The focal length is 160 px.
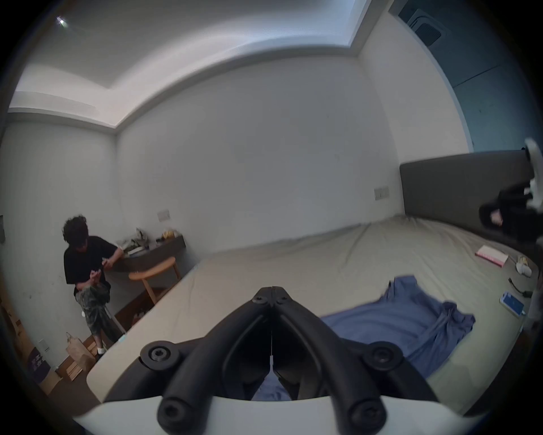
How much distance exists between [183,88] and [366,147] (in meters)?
1.996

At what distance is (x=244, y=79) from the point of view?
46.68 inches

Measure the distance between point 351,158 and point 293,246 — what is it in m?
0.920

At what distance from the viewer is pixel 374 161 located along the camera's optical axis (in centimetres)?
122.7

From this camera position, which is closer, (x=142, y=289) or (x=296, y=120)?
(x=296, y=120)

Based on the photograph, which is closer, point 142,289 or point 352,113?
point 352,113

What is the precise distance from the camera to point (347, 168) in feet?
4.145

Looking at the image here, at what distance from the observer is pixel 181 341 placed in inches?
16.84

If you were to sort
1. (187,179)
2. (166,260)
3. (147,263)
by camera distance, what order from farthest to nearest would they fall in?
1. (187,179)
2. (166,260)
3. (147,263)

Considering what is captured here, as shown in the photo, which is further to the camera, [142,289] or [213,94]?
[142,289]

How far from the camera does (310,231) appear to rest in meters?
1.381

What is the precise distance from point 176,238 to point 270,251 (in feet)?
3.057

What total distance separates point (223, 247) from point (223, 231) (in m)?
0.163

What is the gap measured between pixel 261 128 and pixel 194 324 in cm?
145.7

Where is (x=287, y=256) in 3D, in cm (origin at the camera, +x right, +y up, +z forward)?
(10.6, -26.0, 106.1)

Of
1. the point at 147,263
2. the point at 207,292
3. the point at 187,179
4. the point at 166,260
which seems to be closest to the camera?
the point at 207,292

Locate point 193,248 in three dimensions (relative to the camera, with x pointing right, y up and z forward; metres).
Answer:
(-0.807, -0.314, 1.505)

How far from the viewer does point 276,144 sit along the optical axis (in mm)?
1279

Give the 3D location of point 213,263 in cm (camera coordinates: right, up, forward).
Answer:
(-47.3, -36.3, 121.0)

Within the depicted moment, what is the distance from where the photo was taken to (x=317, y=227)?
1.370 metres

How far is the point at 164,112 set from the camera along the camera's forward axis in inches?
50.63

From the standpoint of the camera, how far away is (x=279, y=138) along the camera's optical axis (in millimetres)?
1268

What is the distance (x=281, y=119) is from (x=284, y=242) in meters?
1.076
